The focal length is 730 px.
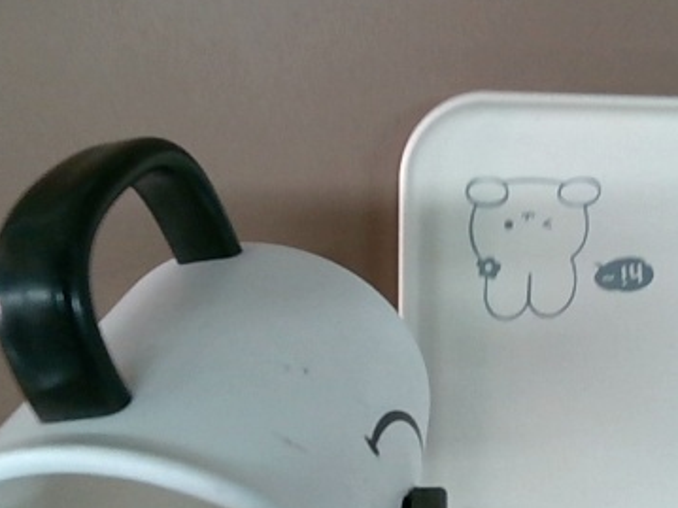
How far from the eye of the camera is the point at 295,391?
0.14m

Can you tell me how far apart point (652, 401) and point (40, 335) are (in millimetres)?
290

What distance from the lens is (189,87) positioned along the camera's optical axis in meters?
0.29

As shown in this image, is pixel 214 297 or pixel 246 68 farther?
pixel 246 68

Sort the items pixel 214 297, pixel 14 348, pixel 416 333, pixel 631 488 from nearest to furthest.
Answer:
pixel 14 348 → pixel 214 297 → pixel 416 333 → pixel 631 488

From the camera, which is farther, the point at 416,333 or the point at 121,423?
the point at 416,333

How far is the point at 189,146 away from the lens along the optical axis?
298 millimetres

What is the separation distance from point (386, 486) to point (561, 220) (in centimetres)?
19.9

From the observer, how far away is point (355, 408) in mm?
144

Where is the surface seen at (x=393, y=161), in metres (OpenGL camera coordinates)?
(0.023, 0.038, -0.302)

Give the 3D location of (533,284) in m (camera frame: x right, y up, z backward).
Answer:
(0.085, -0.013, -0.312)

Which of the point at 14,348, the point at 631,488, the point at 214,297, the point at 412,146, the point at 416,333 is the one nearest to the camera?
the point at 14,348

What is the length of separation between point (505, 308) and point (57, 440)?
227 millimetres

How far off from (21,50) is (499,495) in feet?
0.89

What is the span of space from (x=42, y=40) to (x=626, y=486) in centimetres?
31.5

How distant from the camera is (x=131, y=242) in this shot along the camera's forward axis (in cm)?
30.6

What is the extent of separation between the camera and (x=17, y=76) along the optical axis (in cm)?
29.1

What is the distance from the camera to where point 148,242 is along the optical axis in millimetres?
306

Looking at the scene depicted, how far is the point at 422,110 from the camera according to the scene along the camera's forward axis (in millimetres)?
297

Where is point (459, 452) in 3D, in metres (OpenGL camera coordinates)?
(0.055, -0.090, -0.326)

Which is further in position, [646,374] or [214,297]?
[646,374]

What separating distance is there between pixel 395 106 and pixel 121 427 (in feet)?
0.67

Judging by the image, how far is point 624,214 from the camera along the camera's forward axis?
307 millimetres
